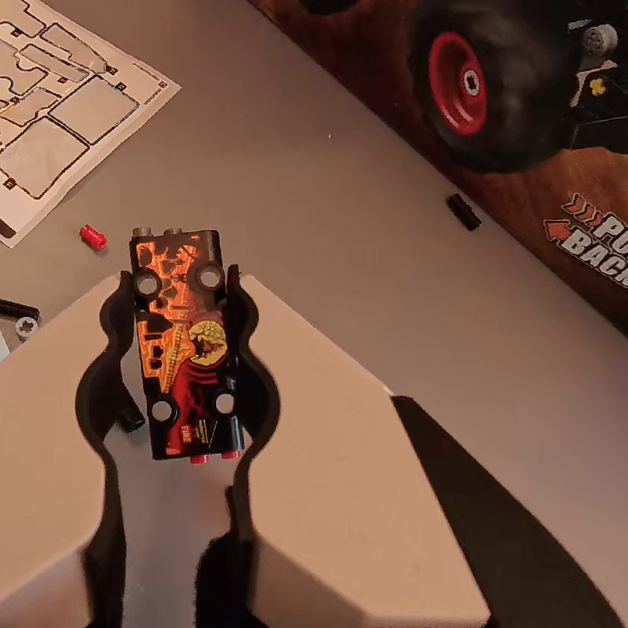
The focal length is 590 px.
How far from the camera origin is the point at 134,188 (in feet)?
0.740

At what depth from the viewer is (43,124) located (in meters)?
0.220

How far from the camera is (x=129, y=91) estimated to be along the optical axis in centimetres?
24.5

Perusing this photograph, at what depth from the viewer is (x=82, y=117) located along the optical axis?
0.229m

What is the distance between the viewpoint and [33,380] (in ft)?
0.286

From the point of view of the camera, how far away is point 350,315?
0.227m

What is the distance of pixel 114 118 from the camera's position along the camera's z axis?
0.236m
